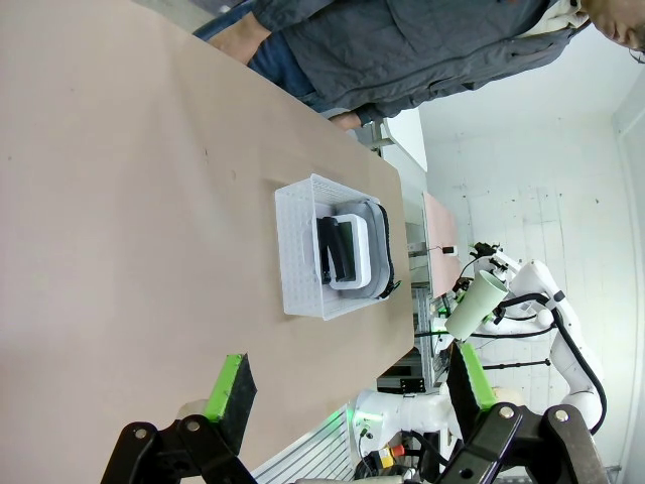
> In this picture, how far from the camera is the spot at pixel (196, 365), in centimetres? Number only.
38.8
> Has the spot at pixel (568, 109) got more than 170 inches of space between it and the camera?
Nope
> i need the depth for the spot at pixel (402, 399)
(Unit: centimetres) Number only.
98.4
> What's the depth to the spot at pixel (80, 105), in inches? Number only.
11.1
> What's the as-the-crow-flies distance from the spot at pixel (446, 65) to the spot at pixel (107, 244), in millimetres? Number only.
659
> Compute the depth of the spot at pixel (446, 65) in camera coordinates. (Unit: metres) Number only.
0.631
